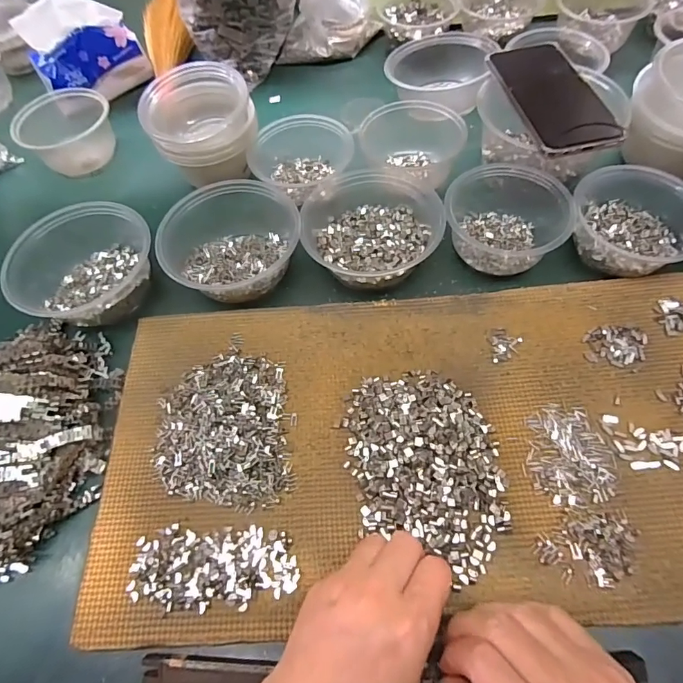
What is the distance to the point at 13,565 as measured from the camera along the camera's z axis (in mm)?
333

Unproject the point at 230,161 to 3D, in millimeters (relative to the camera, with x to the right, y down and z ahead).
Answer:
(-126, -203, 490)

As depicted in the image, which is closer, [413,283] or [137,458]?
[137,458]

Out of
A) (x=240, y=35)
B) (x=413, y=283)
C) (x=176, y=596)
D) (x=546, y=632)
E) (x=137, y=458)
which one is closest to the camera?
(x=546, y=632)

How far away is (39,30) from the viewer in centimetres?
52.3

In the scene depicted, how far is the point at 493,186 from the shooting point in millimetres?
492

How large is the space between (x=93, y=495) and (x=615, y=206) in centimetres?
55.2

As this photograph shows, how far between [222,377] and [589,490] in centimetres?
30.0

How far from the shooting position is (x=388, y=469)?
0.344 metres

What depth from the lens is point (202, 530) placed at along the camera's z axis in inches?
13.28

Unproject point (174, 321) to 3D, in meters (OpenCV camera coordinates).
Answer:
(-0.163, -0.020, 0.429)

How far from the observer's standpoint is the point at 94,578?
32.8 centimetres

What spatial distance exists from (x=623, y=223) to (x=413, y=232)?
211 millimetres

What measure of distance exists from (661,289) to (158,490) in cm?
47.4

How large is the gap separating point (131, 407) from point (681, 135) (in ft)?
1.956

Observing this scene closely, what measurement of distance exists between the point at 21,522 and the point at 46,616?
0.069 meters

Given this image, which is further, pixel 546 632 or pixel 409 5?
pixel 409 5

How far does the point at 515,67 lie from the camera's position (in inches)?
17.91

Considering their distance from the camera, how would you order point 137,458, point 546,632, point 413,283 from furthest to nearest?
point 413,283 > point 137,458 > point 546,632

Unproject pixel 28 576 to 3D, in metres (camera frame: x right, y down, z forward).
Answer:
(-0.234, 0.174, 0.336)

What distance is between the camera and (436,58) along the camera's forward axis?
568 mm

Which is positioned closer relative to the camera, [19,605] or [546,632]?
[546,632]

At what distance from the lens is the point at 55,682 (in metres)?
0.308
